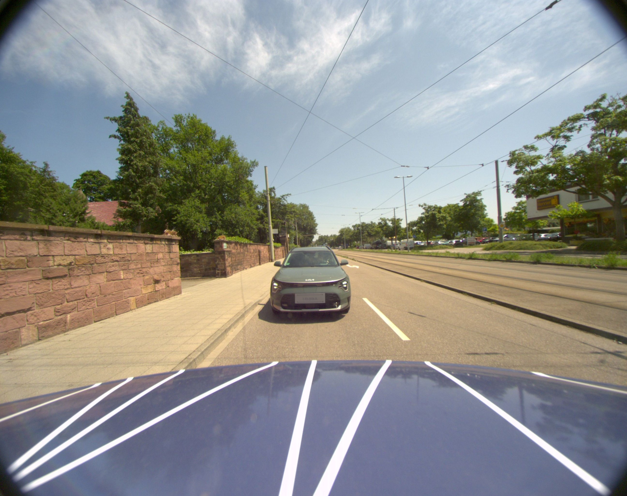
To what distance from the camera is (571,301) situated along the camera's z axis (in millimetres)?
5387

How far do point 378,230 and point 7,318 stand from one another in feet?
216

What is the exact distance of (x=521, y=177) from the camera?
20.0m

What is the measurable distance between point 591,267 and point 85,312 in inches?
646

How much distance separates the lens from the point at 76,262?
170 inches

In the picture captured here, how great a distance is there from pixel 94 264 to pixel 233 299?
11.6 ft

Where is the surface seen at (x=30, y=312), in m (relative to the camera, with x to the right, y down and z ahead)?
(-4.62, 1.01, 3.58)

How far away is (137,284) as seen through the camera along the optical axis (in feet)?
18.9

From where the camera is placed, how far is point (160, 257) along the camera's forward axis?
6687mm

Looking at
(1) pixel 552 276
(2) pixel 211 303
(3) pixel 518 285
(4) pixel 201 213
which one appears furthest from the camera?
(4) pixel 201 213

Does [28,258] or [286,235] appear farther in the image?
[286,235]

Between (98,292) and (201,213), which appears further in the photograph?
(201,213)

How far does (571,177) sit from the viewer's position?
17500mm

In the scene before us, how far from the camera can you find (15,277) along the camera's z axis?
3.41m

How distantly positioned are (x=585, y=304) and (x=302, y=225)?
70792mm

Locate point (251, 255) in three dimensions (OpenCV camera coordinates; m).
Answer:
(-4.99, 0.36, 17.50)

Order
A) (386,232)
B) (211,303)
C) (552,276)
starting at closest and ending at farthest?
(211,303)
(552,276)
(386,232)

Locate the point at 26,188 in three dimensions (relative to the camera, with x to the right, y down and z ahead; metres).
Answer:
(-32.58, -6.98, 24.91)

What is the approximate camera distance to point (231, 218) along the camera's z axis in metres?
27.7

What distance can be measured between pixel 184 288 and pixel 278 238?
32.9 m

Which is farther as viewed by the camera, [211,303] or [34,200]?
[34,200]

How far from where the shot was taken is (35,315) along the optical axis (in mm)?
3641

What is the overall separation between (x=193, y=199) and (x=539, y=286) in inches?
1104
